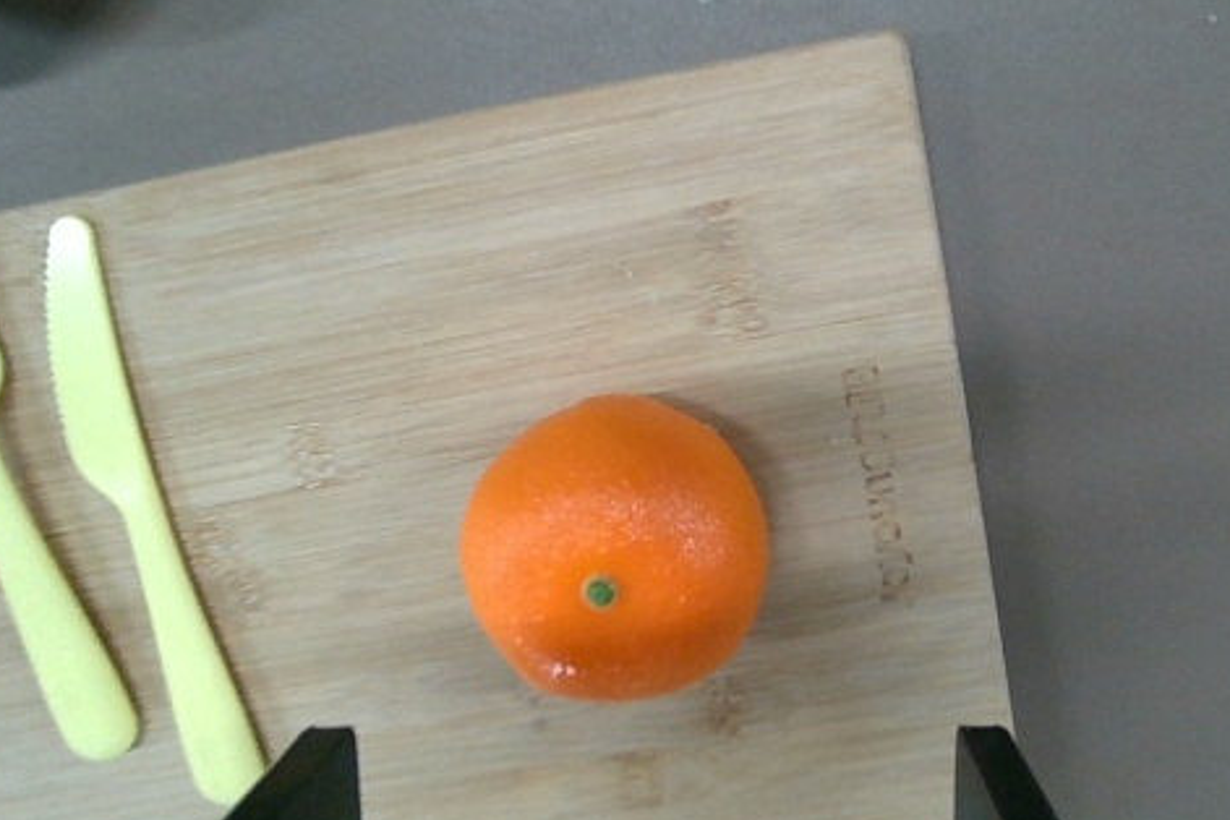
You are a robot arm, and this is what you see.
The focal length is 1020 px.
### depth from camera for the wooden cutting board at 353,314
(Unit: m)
Approximately 0.274m.

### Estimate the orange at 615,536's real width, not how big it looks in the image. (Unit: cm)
Approximately 7.4cm.

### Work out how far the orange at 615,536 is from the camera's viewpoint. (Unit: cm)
Approximately 22.7cm.

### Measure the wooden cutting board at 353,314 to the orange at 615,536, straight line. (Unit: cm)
Approximately 10.4cm.

